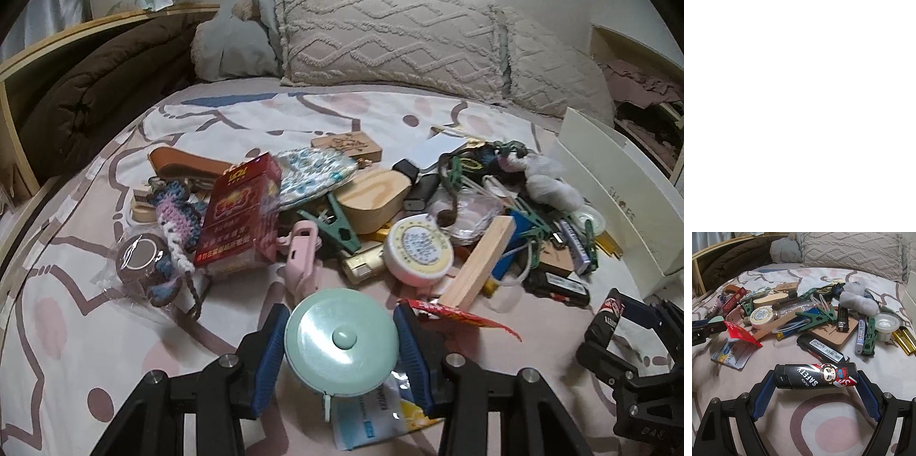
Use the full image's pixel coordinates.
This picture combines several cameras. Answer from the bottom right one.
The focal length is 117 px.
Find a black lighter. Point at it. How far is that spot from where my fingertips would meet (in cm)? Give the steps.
Where the fingertips would meet: at (817, 373), depth ~ 12.9 cm
Black lighter: at (816, 376), depth ~ 10.0 cm
Forward = object depth - fingertip depth = 10.0 - 12.9 = -2.9 cm
Right of the fingertips ~ -0.1 cm
Down from the fingertips ~ -0.5 cm
Distance = sqrt(forward**2 + right**2 + down**2) = sqrt((-2.9)**2 + (-0.1)**2 + (-0.5)**2) = 2.9 cm
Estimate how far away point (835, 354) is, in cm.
14.9
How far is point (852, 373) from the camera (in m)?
0.10
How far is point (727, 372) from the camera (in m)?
0.14
